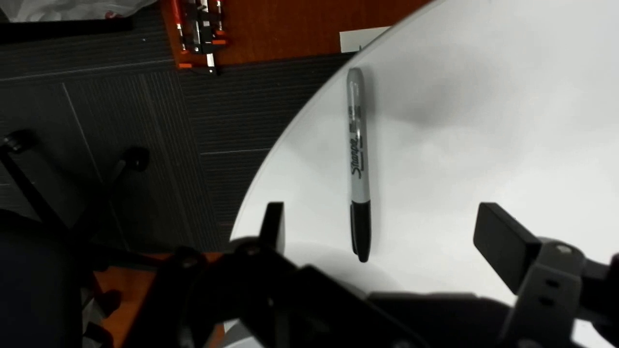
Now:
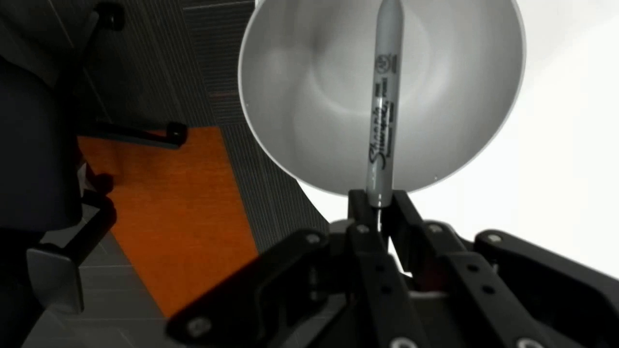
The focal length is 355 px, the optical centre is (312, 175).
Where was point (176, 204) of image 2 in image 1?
hidden
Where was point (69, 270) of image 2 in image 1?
out of view
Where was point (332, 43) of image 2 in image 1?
hidden
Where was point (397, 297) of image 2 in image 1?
on the gripper
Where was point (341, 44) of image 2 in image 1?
hidden
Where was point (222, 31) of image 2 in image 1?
[233, 172]
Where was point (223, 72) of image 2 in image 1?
[232, 206]
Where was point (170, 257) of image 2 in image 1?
out of view
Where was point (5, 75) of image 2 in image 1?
[31, 241]
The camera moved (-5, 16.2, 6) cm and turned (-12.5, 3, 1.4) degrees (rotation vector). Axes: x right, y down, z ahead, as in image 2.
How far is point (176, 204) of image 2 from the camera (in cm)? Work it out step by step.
Match in image 1: hidden, so can't triangulate
Depth ≈ 136.0 cm
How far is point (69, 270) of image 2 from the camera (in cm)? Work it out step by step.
Match in image 1: out of view, so can't triangulate
Depth ≈ 65.2 cm
